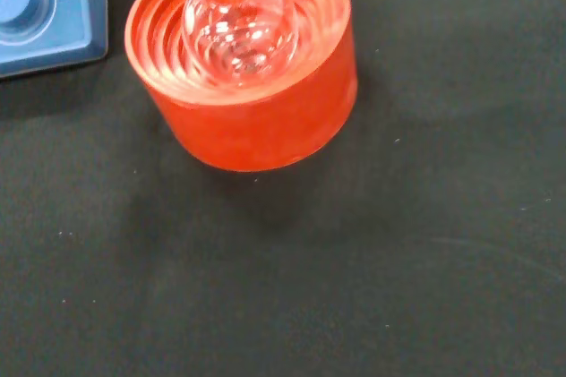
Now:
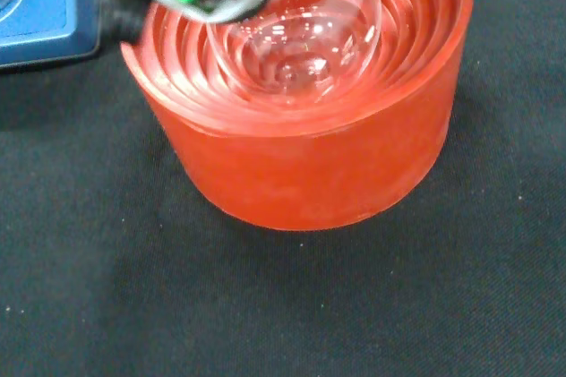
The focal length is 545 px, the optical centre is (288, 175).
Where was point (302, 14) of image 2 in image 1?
[246, 25]
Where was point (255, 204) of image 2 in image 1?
[223, 153]
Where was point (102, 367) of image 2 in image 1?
[128, 263]
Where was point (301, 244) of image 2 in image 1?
[255, 180]
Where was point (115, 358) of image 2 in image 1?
[137, 257]
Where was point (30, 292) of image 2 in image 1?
[75, 221]
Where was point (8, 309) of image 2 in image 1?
[60, 233]
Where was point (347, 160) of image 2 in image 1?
[277, 119]
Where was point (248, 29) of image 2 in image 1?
[211, 37]
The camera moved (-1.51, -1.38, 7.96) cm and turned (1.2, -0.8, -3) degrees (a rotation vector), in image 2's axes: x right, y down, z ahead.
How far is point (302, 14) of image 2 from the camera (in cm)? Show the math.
Match in image 1: (246, 25)
Lens distortion: small
Without the rotation = (246, 25) rotated by (-1.2, 0.8, 3) degrees = (261, 36)
Parallax in x = 261 - 302 = -41 px
Pixels from centre = 261 - 288 = -27 px
Depth = (focal length × move right - pixels from centre × move ahead) / parallax = (545 × (-1.51) - (-27) × 7.96) / (-41) = (-822.95 - (-214.92)) / (-41) = -608.03 / (-41) = 14.8 cm
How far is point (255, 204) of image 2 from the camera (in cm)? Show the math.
Match in image 1: (223, 153)
Lens distortion: small
Without the rotation = (223, 153) rotated by (-1.2, 0.8, 3) degrees = (232, 161)
Parallax in y = 161 - 204 = -43 px
Pixels from centre = 161 - 175 = -14 px
Depth = (focal length × move down - pixels from centre × move ahead) / parallax = (545 × (-1.38) - (-14) × 7.96) / (-43) = (-752.1 - (-111.44)) / (-43) = -640.66 / (-43) = 14.9 cm
